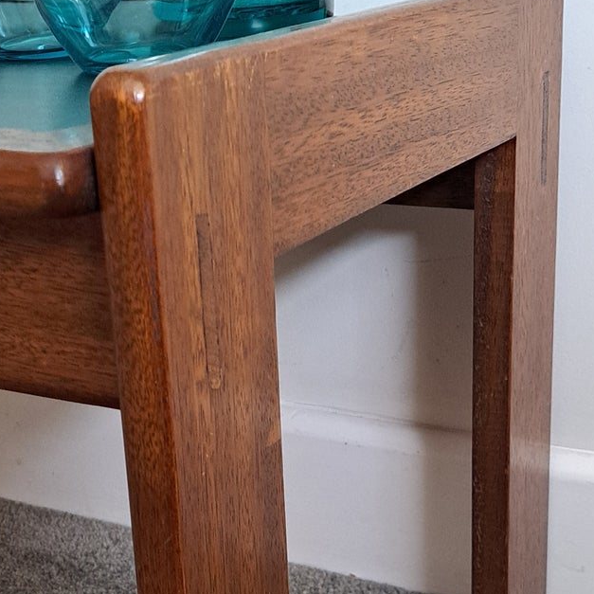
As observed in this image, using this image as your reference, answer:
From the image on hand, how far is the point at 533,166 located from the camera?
2.87 ft

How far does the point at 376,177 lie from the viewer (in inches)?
25.7

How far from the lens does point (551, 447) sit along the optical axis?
101 centimetres

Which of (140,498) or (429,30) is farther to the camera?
(429,30)

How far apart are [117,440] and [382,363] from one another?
0.28 meters

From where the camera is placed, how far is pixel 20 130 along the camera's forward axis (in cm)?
53

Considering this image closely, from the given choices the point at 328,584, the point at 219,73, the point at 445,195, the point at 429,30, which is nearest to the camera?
the point at 219,73

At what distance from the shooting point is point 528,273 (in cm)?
89

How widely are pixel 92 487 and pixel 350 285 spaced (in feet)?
1.15

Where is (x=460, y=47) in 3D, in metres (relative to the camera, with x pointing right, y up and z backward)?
(0.09, 0.14, -0.73)

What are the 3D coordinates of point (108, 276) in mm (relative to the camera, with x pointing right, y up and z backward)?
(-73, 8, -499)

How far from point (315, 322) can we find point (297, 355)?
4 centimetres

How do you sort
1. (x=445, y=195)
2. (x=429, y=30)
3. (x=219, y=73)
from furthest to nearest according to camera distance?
(x=445, y=195), (x=429, y=30), (x=219, y=73)

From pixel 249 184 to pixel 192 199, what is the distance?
0.15 ft

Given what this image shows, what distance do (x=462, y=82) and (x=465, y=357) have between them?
1.09 ft

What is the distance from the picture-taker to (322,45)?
0.59 meters

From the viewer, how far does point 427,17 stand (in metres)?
0.69

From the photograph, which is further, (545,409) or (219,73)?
(545,409)

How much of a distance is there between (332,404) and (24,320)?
576 mm

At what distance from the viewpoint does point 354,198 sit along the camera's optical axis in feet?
2.09

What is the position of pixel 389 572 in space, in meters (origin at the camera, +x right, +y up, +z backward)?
(0.08, -0.23, -1.08)

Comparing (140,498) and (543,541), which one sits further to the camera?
(543,541)

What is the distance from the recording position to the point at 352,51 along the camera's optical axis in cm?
61
